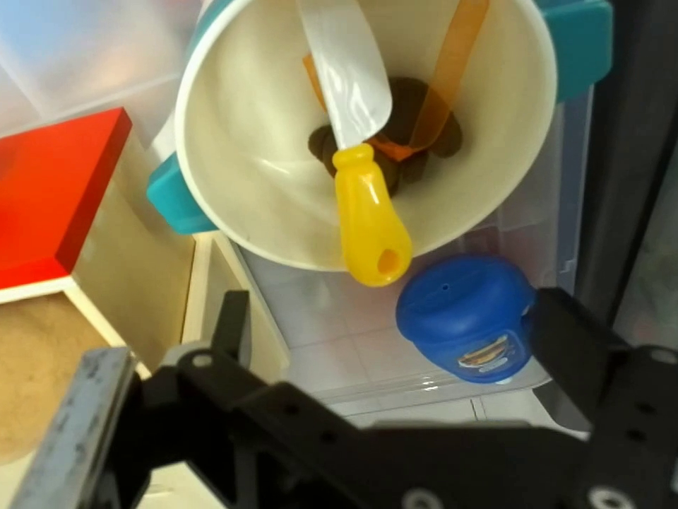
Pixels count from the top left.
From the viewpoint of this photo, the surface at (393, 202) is 238 mm away.
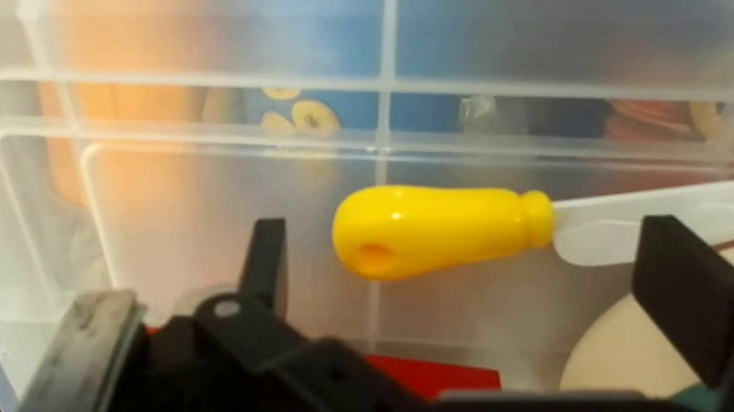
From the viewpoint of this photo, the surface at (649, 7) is 149 mm away.
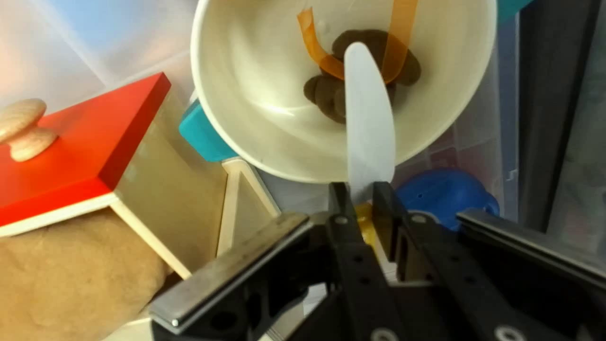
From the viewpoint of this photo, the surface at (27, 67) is 198 mm away.
